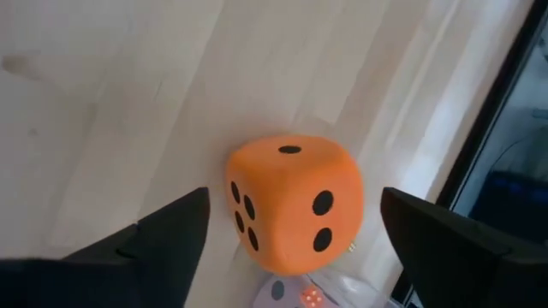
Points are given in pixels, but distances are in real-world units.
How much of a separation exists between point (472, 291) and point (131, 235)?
3.25 inches

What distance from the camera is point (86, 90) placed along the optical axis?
167 millimetres

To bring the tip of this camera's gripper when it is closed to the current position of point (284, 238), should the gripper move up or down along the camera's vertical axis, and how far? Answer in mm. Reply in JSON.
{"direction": "down", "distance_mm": 33}

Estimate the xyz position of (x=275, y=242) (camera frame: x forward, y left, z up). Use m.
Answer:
(0.169, -0.001, -0.054)

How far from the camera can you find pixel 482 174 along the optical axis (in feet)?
1.398

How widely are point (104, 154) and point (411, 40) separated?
0.302 meters

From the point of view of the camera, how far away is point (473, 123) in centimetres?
39.3

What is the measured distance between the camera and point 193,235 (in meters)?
0.089

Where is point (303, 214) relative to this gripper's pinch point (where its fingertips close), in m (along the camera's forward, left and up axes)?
(0.063, -0.008, -0.019)

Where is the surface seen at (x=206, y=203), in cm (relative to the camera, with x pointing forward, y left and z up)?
(10.3, 2.5, -1.8)

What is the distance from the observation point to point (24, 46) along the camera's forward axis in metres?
0.149

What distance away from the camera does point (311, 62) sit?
0.238 m

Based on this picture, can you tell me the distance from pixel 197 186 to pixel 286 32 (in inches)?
5.54

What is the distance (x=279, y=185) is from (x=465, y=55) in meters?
0.326

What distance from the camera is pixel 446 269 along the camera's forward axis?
0.239 feet

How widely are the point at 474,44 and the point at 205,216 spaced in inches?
15.85

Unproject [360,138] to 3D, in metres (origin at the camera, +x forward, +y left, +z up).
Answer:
(0.292, -0.093, 0.016)

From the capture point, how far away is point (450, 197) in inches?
16.11

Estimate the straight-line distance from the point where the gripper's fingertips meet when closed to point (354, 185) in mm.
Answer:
94

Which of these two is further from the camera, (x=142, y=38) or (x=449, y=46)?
(x=449, y=46)

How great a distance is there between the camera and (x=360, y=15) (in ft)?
0.821

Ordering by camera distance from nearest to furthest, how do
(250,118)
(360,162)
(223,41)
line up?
(223,41), (250,118), (360,162)

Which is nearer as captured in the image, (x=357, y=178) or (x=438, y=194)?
(x=357, y=178)

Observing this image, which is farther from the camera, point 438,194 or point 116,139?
point 438,194

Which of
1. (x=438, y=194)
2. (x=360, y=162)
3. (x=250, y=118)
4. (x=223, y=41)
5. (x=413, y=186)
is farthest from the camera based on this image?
(x=438, y=194)

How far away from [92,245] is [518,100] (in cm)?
54.9

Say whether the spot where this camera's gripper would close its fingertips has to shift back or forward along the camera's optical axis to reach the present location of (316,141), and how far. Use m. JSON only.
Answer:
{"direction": "forward", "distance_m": 0.092}
